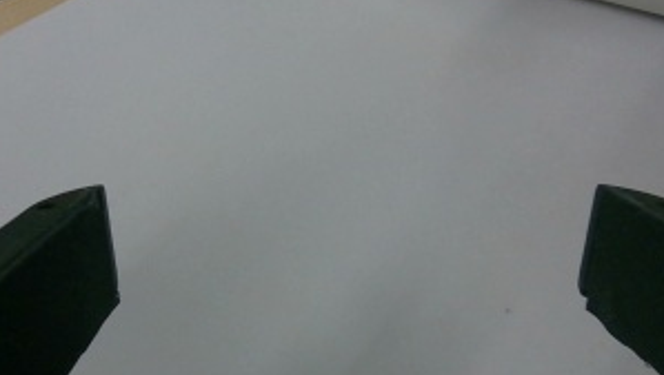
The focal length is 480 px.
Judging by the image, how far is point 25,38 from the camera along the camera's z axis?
0.31m

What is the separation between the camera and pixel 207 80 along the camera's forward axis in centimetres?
27.4

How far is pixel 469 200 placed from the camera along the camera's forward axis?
21.5 cm

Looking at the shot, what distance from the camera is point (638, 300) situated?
84 mm

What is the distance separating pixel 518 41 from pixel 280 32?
145 mm

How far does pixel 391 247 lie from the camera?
0.20 meters

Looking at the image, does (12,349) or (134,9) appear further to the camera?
(134,9)

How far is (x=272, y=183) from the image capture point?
0.22 meters

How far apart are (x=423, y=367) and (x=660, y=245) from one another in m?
0.11

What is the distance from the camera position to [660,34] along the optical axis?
0.29 m

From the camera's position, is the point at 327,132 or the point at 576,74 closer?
the point at 327,132

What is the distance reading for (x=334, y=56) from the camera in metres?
0.28

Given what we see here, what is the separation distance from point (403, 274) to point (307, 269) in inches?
1.49

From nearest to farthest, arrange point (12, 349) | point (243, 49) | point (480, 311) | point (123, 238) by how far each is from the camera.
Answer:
point (12, 349) → point (480, 311) → point (123, 238) → point (243, 49)

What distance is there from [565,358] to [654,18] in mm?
235

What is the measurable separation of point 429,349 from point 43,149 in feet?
0.69

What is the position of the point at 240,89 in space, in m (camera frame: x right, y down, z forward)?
(-0.052, -0.056, 0.268)

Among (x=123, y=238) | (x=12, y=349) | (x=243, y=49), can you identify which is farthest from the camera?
(x=243, y=49)

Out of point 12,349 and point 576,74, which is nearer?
point 12,349

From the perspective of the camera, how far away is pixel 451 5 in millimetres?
316

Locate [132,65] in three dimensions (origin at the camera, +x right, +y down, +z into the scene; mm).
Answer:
(-123, -75, 287)

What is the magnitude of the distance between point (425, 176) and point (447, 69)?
0.08 metres

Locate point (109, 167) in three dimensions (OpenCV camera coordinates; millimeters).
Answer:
(-110, -10, 233)
